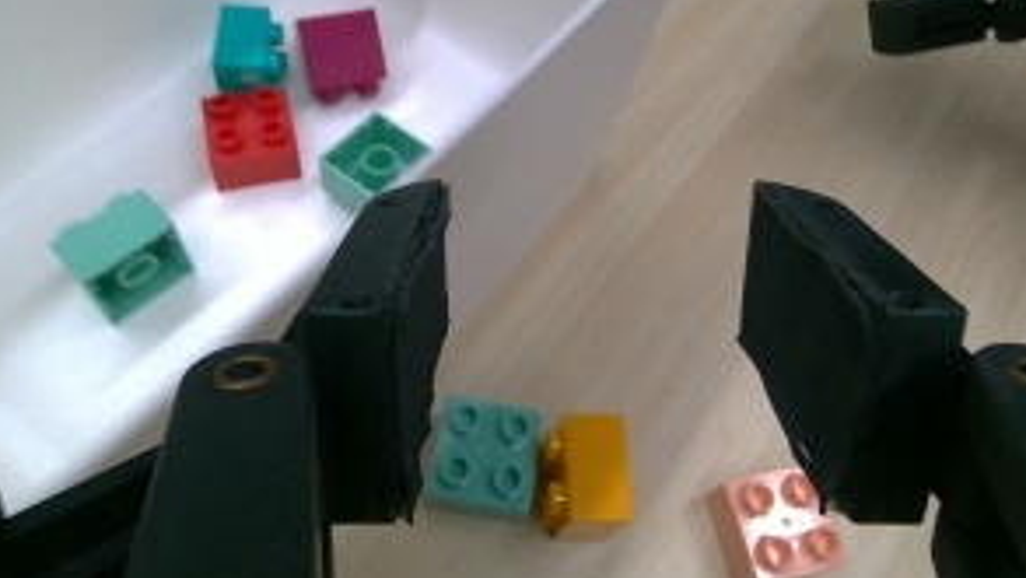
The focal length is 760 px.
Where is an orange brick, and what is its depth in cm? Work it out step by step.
Position in the image: (586, 474)
Edges: (588, 415), (588, 534)
Apparent size = 534 - 415 = 119 px
Real size ≈ 3.4 cm
Distance from the camera = focal length × real size / apparent size = 760 × 3.4 / 119 = 21.7 cm
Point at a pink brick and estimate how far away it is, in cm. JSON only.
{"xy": [779, 527], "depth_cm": 23.4}
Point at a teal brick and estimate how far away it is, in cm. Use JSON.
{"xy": [484, 457], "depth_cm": 23.3}
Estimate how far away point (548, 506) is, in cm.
22.4
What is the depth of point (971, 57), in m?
0.402
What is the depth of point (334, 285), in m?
0.078
